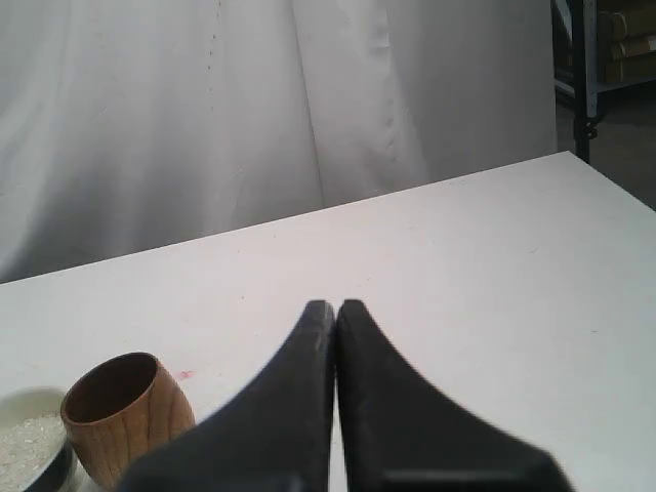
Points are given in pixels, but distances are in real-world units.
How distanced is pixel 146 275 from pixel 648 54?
2942 mm

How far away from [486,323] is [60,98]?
2.541ft

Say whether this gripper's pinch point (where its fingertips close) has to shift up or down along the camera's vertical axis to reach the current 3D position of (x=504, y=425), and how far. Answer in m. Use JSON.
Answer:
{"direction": "down", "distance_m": 0.096}

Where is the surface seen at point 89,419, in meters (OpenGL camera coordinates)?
(-0.167, -0.136, -0.358)

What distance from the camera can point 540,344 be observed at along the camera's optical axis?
0.39 m

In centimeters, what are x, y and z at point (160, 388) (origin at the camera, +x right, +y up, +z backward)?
(-11.1, -10.9, -34.0)

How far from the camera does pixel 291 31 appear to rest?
30.90 inches

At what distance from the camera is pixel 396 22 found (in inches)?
31.03

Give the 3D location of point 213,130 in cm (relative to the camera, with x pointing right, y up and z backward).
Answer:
(-19.7, 16.5, -87.9)

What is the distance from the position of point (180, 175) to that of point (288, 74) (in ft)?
0.90

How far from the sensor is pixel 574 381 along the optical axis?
0.35m

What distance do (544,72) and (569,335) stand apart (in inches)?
22.48

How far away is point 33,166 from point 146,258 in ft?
1.19

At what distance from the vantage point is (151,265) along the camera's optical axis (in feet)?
2.21

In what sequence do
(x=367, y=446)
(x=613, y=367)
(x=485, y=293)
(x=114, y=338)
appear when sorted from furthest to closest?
(x=114, y=338), (x=485, y=293), (x=613, y=367), (x=367, y=446)

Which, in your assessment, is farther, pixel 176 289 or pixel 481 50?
pixel 481 50

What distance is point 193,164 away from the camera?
35.72 inches

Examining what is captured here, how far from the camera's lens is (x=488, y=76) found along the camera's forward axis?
0.82 meters

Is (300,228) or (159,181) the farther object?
(159,181)

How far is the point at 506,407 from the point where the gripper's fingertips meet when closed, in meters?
0.27

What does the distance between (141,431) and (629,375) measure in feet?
1.06

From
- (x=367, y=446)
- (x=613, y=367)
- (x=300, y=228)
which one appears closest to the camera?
(x=367, y=446)

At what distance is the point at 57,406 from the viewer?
38.5cm

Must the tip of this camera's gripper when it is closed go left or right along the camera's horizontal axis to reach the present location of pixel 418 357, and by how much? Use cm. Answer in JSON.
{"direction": "right", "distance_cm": 7.2}

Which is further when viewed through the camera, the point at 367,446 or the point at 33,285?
the point at 33,285

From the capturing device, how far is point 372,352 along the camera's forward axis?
9.1cm

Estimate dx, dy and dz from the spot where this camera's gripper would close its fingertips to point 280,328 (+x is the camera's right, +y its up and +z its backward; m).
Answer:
(-0.046, -0.064, -0.361)
